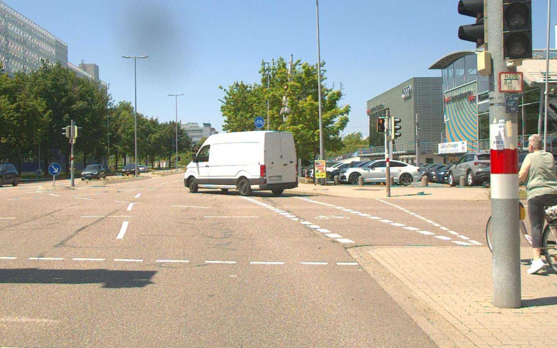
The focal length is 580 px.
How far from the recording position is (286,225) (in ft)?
42.1

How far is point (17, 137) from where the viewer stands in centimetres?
7861

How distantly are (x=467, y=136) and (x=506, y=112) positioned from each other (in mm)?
8498

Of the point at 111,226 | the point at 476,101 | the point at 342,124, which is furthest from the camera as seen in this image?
the point at 476,101

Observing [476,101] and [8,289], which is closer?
[8,289]

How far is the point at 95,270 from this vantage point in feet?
25.1

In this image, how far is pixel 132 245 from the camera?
996 cm

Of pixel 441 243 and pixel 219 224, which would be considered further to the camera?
pixel 219 224

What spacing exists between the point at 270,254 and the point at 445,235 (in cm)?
395

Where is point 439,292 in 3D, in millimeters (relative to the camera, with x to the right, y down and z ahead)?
(1802, 1269, 6648)

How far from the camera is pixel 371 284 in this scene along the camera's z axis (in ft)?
23.7

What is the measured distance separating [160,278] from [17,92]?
6724 cm

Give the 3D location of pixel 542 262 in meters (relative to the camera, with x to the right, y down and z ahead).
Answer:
(3.43, 1.09, 7.73)

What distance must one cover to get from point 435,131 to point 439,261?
70390mm

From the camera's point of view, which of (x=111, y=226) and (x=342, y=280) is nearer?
(x=342, y=280)

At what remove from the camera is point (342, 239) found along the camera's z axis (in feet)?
35.3

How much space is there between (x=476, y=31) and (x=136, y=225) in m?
8.71

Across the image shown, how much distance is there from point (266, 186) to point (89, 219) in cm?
963

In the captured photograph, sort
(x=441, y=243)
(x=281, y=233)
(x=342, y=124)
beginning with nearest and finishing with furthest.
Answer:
1. (x=441, y=243)
2. (x=281, y=233)
3. (x=342, y=124)

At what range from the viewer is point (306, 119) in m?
34.0

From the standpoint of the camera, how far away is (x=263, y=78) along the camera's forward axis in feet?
216

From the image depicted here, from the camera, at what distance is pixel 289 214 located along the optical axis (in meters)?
15.4

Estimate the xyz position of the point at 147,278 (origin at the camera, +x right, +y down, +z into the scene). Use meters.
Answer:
(-1.63, 1.24, 7.26)
